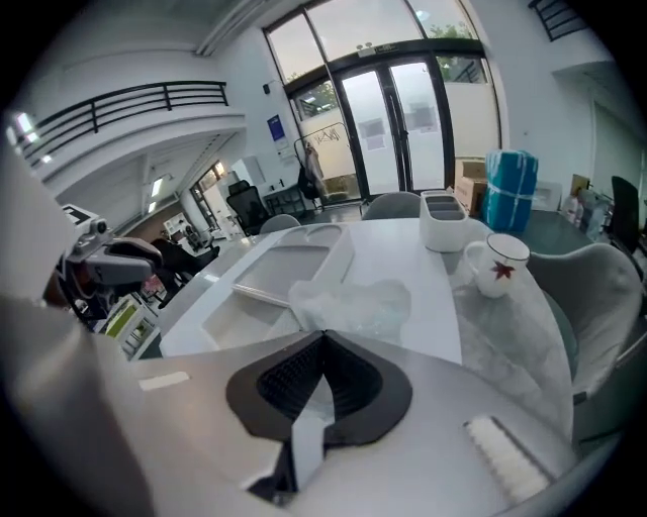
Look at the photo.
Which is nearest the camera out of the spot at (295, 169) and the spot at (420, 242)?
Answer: The spot at (420, 242) is nearer the lens.
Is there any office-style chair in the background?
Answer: Yes, there's a black office chair in the background.
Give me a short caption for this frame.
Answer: Gripper view of an office table
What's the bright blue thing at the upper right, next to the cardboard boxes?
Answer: It's a package wrapped in blue plastic with pale straps or tape around it.
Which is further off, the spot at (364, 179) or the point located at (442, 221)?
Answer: It would be the spot at (364, 179).
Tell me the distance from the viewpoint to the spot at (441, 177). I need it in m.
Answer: I'd estimate 2.01 m.
